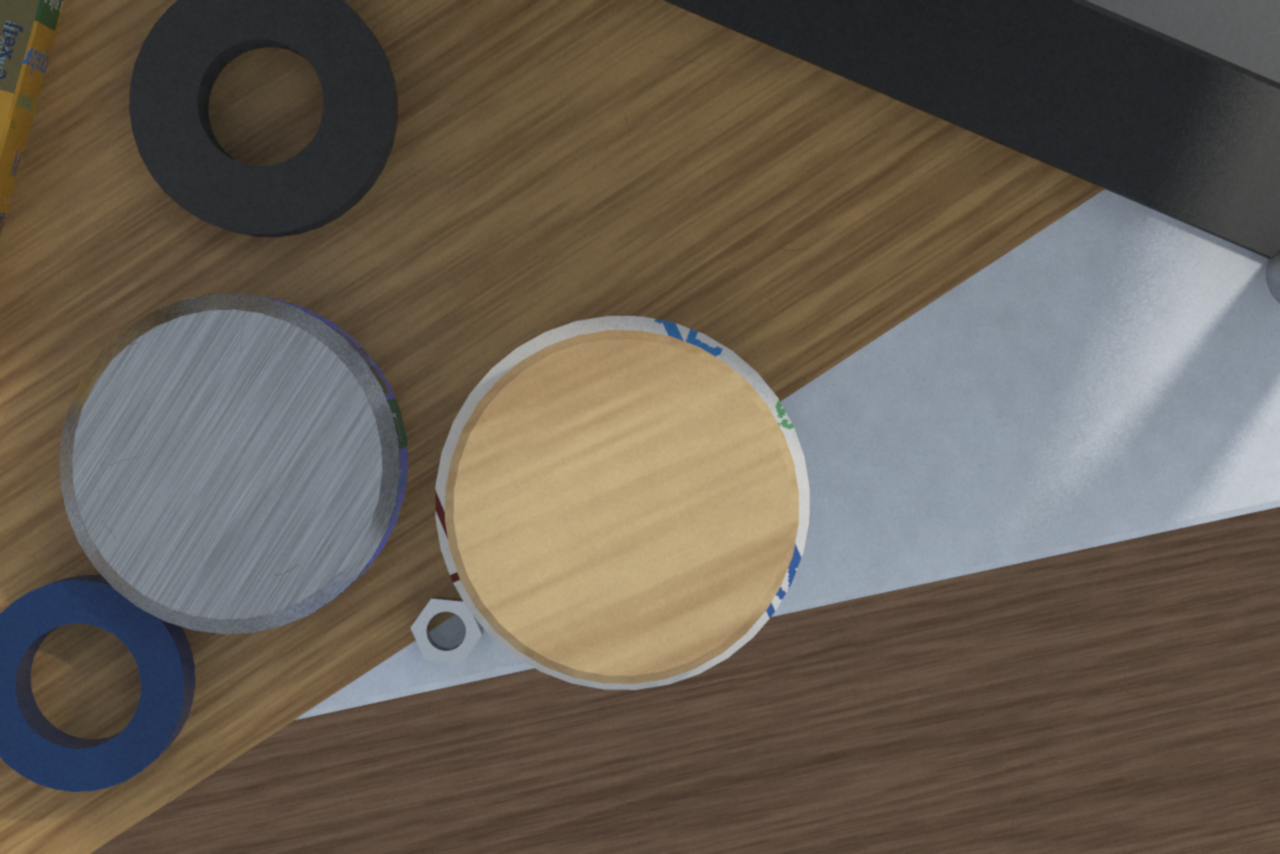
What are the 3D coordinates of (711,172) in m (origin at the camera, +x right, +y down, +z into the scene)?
(0.019, -0.066, 0.755)

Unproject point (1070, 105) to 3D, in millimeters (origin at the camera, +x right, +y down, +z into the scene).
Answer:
(111, -83, 749)

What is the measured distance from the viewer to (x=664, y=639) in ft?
2.052

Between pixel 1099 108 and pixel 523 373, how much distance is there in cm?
20.3

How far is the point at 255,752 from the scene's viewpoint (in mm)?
1399

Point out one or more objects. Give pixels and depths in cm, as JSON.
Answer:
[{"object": "nut", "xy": [439, 651], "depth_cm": 74.9}]

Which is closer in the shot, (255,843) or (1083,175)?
(1083,175)

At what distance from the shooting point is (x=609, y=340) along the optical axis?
0.624 metres

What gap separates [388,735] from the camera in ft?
4.590

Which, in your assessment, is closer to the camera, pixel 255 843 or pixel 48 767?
pixel 48 767

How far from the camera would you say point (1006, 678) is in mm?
1399

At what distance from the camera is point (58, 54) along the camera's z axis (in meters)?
0.754

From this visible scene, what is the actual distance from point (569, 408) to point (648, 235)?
0.460 feet

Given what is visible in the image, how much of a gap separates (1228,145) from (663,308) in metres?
0.151

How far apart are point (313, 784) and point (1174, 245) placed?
741 mm

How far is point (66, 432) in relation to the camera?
0.724 meters

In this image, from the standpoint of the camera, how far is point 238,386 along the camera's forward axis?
72.1cm
